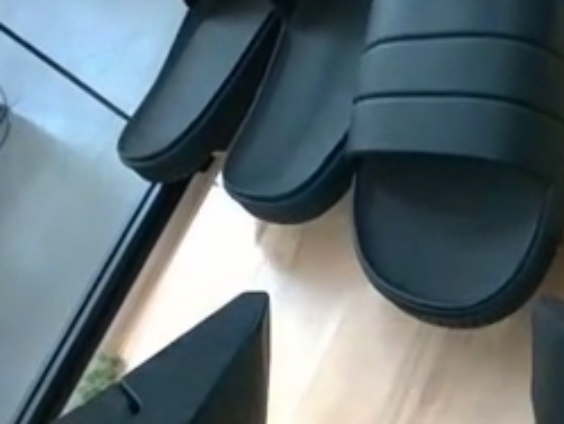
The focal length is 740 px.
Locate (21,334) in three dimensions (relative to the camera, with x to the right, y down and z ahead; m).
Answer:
(-0.789, 0.372, 2.311)

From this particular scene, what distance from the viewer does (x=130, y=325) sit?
0.520m

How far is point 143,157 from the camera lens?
17.84 inches

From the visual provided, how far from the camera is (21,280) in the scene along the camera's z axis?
2.456 m

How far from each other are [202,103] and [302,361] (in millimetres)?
163

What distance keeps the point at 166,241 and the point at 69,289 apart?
1824mm

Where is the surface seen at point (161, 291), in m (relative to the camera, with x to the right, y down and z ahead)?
(-0.082, 0.054, 0.515)

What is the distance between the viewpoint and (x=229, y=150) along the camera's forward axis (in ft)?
1.347

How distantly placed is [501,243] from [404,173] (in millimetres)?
68

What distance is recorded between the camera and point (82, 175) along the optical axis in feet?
8.321

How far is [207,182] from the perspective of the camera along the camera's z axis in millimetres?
536

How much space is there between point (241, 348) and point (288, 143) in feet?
1.010

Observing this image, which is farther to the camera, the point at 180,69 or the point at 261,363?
the point at 180,69

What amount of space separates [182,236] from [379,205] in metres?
0.225

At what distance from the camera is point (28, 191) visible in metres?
2.713

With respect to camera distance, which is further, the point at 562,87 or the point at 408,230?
the point at 408,230

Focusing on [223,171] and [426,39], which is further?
[223,171]

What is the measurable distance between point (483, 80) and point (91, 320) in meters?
0.342

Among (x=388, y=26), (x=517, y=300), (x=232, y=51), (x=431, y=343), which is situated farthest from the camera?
(x=232, y=51)

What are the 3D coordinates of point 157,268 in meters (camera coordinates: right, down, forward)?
(-0.087, 0.040, 0.532)

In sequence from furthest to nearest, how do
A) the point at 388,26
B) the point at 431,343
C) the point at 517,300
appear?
the point at 431,343
the point at 388,26
the point at 517,300

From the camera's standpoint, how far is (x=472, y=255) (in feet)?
0.962

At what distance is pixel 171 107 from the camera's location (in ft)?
1.519
